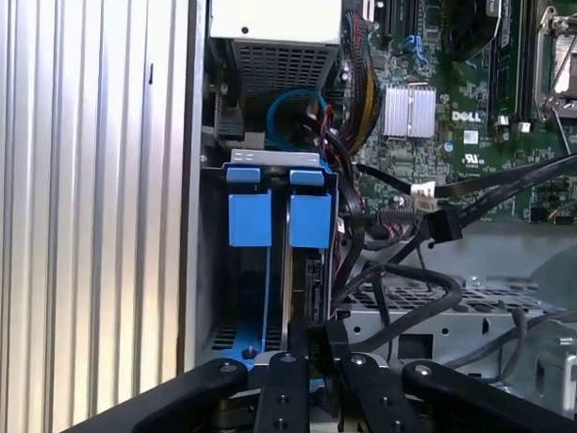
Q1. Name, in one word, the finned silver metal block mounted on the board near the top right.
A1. Heatsink

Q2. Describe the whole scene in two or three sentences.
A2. The view looks into an open computer case, with a metal power supply at the top, a drive bay with bright plastic tabs in the middle and a motherboard on the right. Thick black cables run across the case, and a ridged metallic surface fills the left side. Black gripper parts reach in from the bottom edge.

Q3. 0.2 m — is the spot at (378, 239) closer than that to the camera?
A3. no

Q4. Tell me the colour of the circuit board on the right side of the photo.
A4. The circuit board is green.

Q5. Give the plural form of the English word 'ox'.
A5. Oxen

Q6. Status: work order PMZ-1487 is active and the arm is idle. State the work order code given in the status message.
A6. The work order code is PMZ-1487.

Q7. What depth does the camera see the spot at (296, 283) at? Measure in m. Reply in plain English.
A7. 0.193 m, roughly.

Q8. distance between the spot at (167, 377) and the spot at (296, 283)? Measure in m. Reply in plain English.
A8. It comes to 0.216 m.

